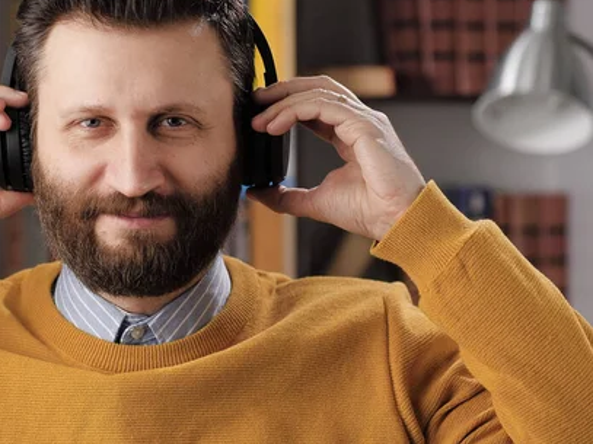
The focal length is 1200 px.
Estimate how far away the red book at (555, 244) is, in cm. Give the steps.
Opposite edges: (560, 192), (560, 291)
Physical size ~ 25.0 cm
Size in the image = 291 - 192 = 99 px
Distance from the camera = focal length * physical size / size in the image = 1200 * 25.0 / 99 = 303.0 cm
